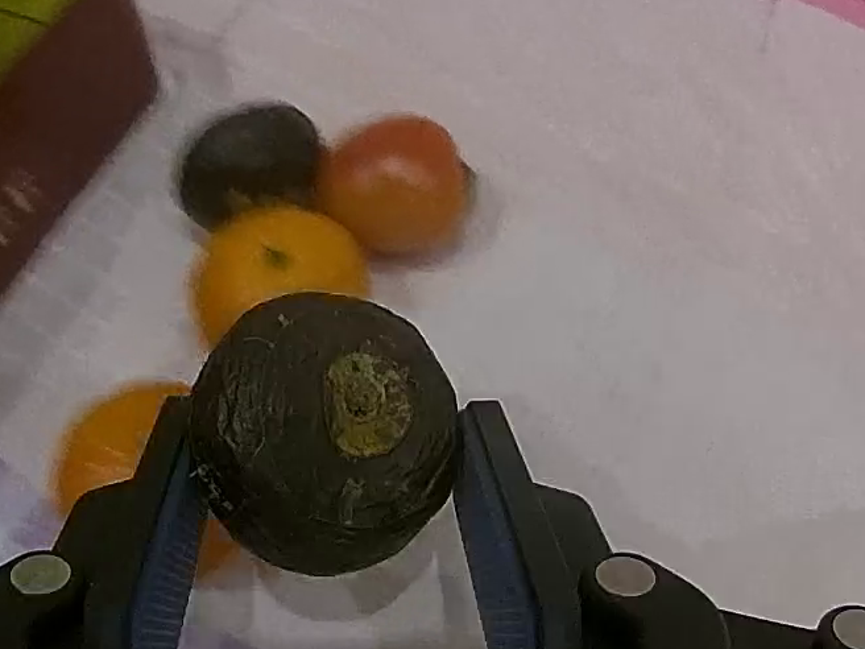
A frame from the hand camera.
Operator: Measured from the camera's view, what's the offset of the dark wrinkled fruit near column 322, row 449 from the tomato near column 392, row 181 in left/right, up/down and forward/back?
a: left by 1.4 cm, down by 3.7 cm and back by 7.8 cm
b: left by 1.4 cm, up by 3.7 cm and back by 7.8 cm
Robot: a
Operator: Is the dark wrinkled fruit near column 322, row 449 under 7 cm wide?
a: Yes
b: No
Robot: a
